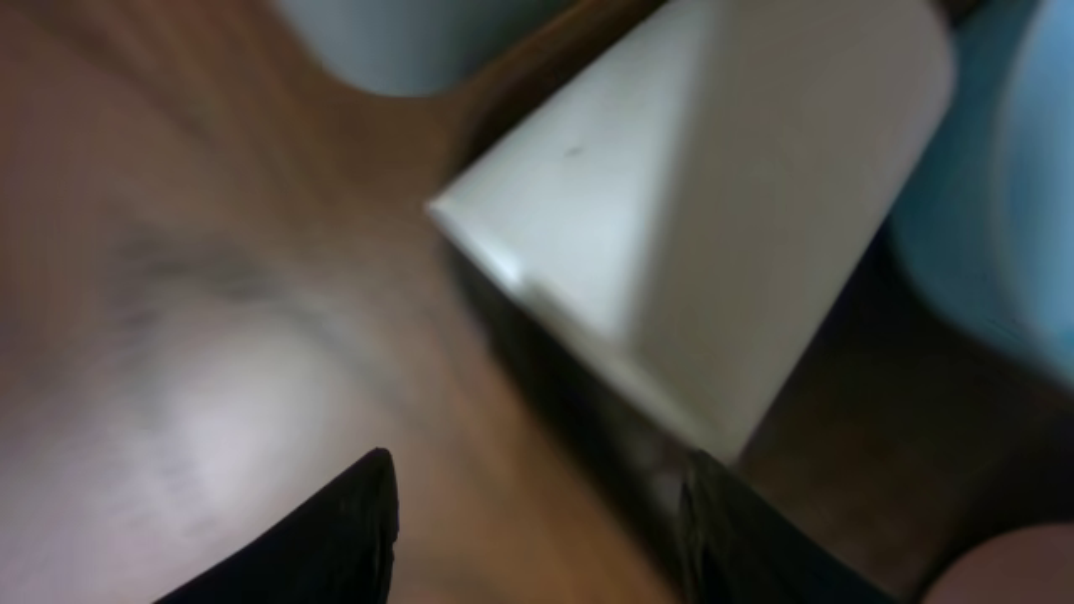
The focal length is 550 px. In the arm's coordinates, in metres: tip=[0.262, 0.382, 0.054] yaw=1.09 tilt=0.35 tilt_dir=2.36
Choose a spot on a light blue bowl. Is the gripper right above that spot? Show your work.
Light blue bowl: pixel (982, 215)
Going straight down, the gripper lands at: (509, 398)
Gap right in the image ≈ 0.103 m
Gap up in the image ≈ 0.051 m
Image right, in the arm's axes = (cos(yaw), sin(yaw)) = (cos(1.09), sin(1.09)) = (0.462, 0.887)
Image up, in the arm's axes = (-sin(yaw), cos(yaw)) = (-0.887, 0.462)
Move = gap right · image right + gap up · image up = 0.103 · (0.462, 0.887) + 0.051 · (-0.887, 0.462) = (0.002, 0.115) m
New position = tip + move = (0.262, 0.382) + (0.002, 0.115) = (0.264, 0.497) m
Distance to move = √(0.002² + 0.115²) = 0.115 m
Lined up (within 0.02 m)? 0.115 ≥ 0.02, so no
